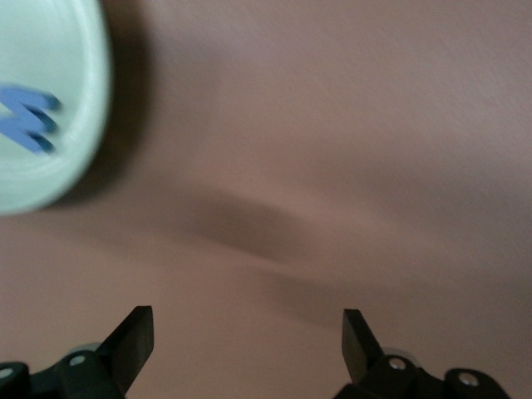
the blue plastic letter at pixel (29, 120) separation from fingertips = 177 mm
